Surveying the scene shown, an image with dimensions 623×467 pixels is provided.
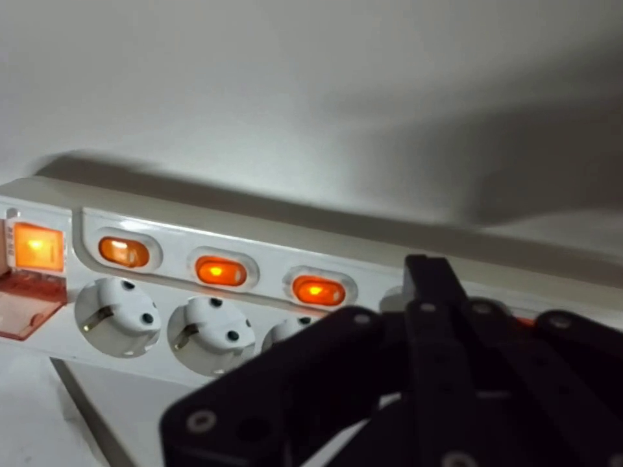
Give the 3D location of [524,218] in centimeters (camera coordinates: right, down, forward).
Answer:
(9.8, -0.7, 21.5)

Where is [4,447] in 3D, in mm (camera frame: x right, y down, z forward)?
(-180, 126, 293)

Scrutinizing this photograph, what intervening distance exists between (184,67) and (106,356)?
13.6 centimetres

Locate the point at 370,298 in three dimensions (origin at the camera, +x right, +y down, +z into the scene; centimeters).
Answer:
(2.5, 2.8, 20.2)

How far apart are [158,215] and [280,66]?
8.4 centimetres

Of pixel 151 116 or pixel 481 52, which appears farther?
pixel 151 116

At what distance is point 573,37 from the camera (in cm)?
19.0

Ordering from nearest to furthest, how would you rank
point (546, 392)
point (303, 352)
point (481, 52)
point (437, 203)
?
point (546, 392), point (303, 352), point (481, 52), point (437, 203)

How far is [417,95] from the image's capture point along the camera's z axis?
0.674 ft

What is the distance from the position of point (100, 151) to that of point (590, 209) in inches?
9.08

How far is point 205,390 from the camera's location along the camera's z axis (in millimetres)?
95

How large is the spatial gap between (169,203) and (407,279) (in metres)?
0.126

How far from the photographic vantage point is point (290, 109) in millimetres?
216

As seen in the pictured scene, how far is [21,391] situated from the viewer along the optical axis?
28.2 centimetres

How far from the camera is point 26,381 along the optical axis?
11.01 inches

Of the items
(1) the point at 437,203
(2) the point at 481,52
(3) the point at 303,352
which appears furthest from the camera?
(1) the point at 437,203

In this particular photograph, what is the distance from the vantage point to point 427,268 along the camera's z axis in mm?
153

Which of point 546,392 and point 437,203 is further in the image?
point 437,203

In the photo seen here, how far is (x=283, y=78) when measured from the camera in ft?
0.696

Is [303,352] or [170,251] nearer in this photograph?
[303,352]

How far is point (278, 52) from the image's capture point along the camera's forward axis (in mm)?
209

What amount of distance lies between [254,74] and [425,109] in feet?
0.253

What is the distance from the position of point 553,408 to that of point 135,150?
0.686ft
